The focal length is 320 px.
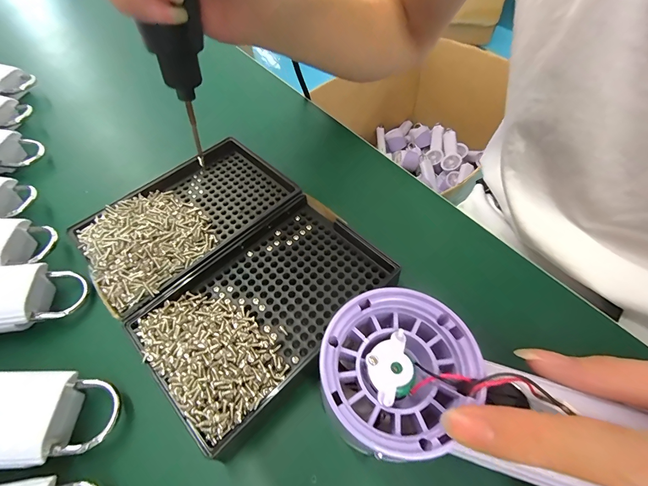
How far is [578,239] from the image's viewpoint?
0.262 metres

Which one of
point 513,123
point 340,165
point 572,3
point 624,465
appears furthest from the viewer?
point 340,165

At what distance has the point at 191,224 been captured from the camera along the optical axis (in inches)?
8.69

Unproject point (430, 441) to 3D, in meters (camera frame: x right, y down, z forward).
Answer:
(0.037, 0.069, 0.113)

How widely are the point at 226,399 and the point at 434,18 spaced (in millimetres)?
369

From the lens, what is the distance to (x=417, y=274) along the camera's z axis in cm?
30.1

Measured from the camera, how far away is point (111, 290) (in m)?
0.183

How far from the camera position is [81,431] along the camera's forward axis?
168 millimetres

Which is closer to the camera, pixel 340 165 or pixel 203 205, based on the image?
pixel 203 205

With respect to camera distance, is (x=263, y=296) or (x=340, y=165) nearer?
(x=263, y=296)

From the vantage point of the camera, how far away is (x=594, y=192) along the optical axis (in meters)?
0.228

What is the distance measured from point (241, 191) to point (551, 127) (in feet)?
0.733

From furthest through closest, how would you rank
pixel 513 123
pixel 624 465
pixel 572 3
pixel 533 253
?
1. pixel 533 253
2. pixel 513 123
3. pixel 572 3
4. pixel 624 465

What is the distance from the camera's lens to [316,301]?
0.621 feet

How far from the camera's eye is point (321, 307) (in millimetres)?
187

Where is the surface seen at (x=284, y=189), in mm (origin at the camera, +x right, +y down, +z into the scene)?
(-30, -40, 243)

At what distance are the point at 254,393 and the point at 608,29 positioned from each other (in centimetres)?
26.2

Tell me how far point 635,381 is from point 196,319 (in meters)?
0.200

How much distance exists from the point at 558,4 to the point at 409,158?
0.907 metres

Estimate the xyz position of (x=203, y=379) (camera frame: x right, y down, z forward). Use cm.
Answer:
(-5.7, 6.5, 15.4)

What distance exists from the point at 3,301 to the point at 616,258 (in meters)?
0.415

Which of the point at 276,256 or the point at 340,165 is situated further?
the point at 340,165

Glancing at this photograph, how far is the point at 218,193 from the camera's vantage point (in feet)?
0.795
